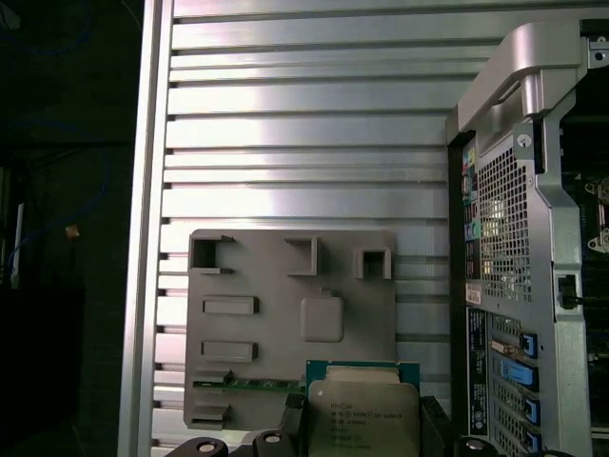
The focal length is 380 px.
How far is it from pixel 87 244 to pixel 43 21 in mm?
833

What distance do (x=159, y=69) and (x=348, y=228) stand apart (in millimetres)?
284

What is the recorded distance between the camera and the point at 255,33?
42.2cm

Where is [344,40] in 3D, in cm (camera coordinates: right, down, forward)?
(4.6, -21.2, 41.1)

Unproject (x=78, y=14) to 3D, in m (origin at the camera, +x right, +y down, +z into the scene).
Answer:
(-0.808, -0.789, 1.341)

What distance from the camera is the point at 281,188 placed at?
1.335ft

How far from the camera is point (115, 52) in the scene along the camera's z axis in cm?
131.9

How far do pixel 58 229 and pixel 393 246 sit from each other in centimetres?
128.7

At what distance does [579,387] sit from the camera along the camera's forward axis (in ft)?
0.691

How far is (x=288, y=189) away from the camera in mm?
406

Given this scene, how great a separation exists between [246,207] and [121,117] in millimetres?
1117

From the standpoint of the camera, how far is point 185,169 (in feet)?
1.382

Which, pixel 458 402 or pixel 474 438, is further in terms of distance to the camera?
pixel 458 402

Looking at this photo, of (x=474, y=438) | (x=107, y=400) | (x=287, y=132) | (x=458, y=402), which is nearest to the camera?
(x=474, y=438)

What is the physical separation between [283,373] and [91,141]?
1246 millimetres

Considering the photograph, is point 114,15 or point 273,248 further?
point 114,15

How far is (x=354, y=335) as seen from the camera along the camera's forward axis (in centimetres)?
38.2

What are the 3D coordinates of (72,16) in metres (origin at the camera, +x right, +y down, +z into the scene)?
(-0.829, -0.783, 1.343)

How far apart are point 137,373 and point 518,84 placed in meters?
0.438

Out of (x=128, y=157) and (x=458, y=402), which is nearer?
(x=458, y=402)

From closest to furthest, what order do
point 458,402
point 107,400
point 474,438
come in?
1. point 474,438
2. point 458,402
3. point 107,400

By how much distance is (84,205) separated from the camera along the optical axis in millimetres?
1280

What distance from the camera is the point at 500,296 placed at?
285mm
